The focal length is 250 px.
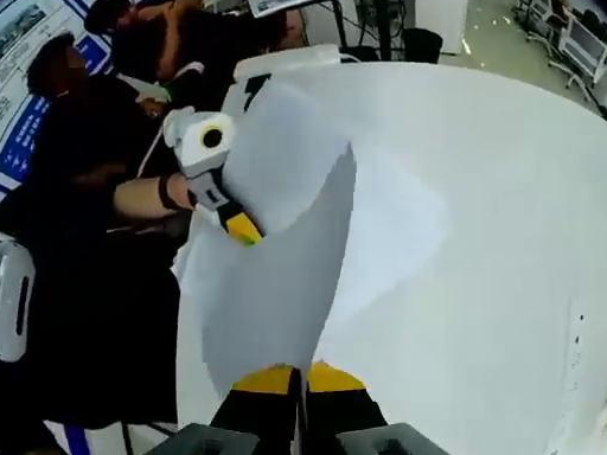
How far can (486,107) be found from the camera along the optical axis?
0.31m

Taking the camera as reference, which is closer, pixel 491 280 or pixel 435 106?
pixel 491 280

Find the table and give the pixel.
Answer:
(510, 202)

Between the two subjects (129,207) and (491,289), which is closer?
(491,289)

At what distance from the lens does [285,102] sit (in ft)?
0.69

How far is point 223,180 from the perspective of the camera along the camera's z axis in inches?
10.60

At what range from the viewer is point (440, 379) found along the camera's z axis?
208 millimetres

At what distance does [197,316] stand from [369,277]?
0.23 metres

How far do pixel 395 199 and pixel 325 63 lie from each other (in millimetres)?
321

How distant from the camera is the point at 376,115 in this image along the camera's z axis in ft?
1.13

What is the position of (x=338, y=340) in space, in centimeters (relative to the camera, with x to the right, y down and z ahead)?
(3.9, 12.4, 25.3)

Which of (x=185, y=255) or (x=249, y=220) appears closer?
(x=249, y=220)

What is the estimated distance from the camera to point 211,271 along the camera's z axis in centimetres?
30.7

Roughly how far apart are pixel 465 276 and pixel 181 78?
1187mm

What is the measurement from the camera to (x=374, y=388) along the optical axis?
0.737ft

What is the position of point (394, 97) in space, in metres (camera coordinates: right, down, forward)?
(0.147, -0.215, 0.351)

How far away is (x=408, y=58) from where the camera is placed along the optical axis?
47.07 inches

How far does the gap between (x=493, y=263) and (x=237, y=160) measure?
319 millimetres
